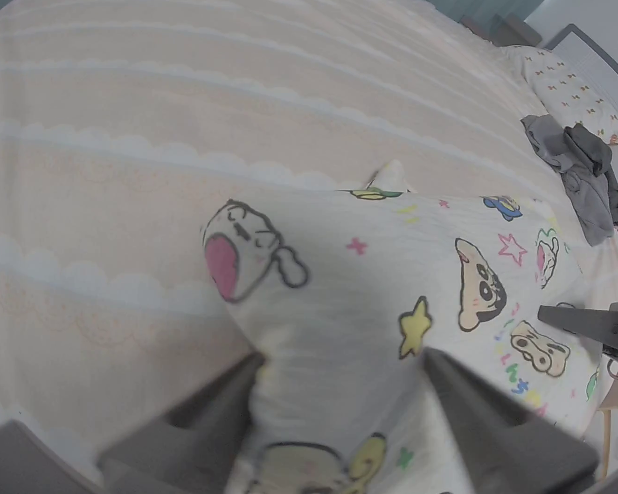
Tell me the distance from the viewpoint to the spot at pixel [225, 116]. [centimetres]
15cm or so.
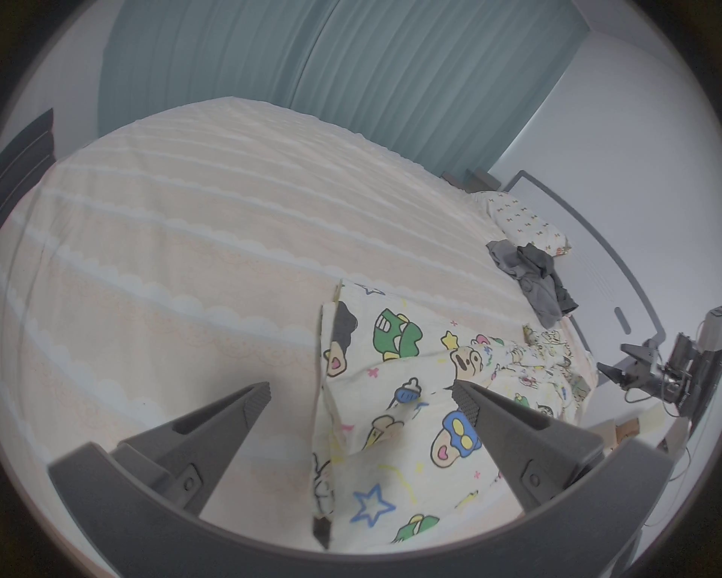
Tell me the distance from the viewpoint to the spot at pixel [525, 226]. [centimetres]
91cm or so.
